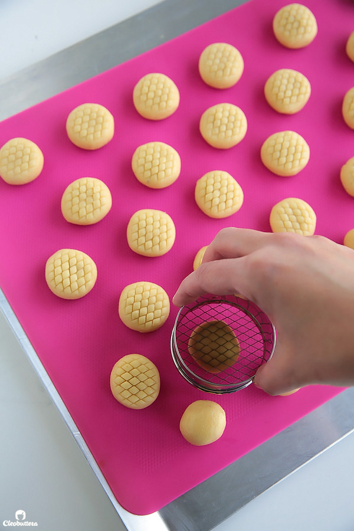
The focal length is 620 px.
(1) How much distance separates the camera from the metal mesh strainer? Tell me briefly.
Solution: Roughly 45.6 cm from the viewpoint.
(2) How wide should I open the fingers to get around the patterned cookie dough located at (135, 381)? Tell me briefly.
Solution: 3.8 cm
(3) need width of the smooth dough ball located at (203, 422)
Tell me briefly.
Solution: 3.6 cm or so.
